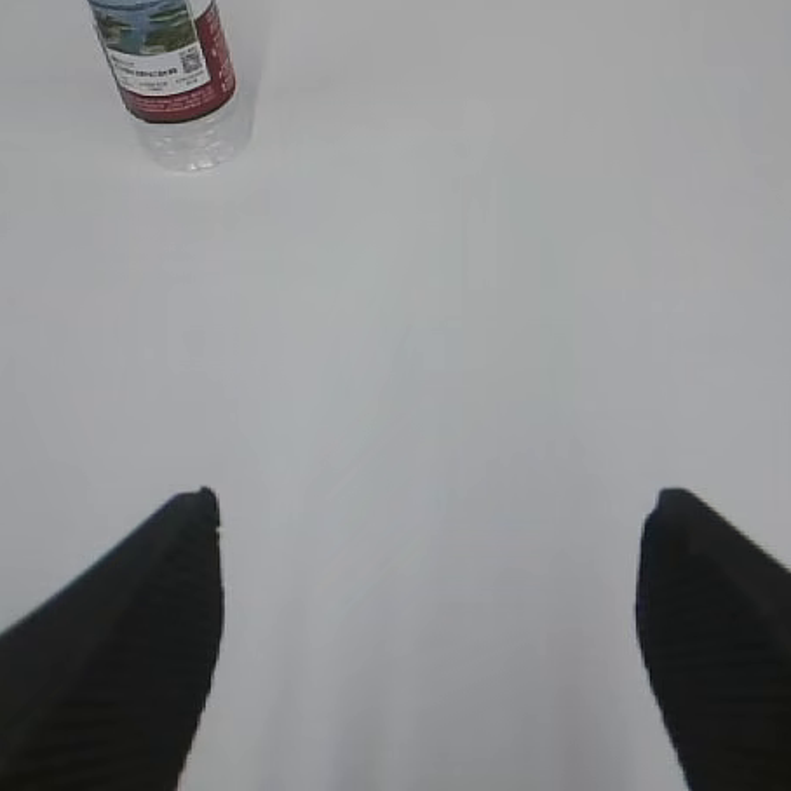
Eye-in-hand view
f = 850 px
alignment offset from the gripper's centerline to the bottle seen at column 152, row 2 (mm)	left: 121, up: 50
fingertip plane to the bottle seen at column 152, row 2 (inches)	13.4
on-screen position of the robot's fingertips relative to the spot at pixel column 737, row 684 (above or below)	above
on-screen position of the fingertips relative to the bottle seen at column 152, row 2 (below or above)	below
